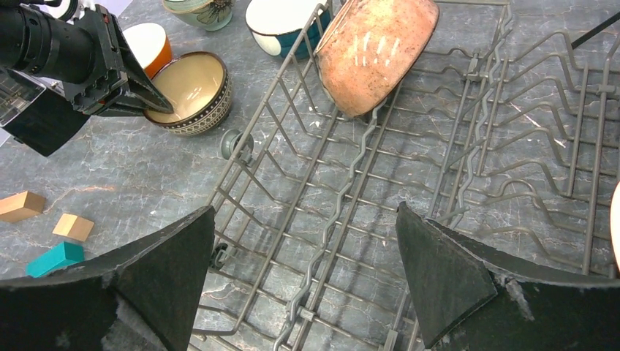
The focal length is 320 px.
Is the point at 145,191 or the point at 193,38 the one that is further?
the point at 193,38

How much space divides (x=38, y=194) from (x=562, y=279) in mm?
576

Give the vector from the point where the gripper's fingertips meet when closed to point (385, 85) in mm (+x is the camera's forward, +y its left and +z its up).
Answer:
(113, -66, 93)

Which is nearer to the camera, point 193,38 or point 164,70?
point 164,70

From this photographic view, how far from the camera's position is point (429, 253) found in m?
0.109

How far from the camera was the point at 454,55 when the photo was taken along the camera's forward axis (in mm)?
366

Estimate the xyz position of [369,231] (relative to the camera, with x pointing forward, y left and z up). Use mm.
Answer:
(293, -57, -51)

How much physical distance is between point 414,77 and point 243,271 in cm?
28.5

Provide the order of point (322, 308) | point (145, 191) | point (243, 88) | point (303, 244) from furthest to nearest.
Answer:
point (243, 88), point (145, 191), point (303, 244), point (322, 308)

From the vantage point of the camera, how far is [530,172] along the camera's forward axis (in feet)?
0.926

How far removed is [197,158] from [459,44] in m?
0.345

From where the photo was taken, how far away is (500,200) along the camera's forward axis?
0.275 meters

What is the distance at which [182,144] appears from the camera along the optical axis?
41.3 cm

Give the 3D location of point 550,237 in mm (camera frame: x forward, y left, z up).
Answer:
(255, -197, -49)

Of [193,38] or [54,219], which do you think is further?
[193,38]

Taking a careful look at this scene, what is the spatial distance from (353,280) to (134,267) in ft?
0.745

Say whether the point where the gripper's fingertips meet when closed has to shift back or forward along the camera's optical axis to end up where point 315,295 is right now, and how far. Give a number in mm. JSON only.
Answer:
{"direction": "forward", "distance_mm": 126}

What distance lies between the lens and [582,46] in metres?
0.327

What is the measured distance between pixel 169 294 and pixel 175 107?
0.359m

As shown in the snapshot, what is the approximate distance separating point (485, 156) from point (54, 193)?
21.24 inches

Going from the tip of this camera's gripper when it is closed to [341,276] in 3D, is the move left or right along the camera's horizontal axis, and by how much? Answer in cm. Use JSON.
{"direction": "right", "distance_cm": 3.2}

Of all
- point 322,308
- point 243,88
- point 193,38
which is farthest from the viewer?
point 193,38

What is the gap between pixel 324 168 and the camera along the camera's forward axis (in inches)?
13.39

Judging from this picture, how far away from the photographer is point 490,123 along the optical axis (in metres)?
0.308

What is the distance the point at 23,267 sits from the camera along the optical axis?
1.270ft

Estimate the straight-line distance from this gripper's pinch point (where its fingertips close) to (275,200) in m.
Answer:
0.184

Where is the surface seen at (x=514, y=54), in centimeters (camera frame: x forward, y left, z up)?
(34.5, -22.7, 13.4)
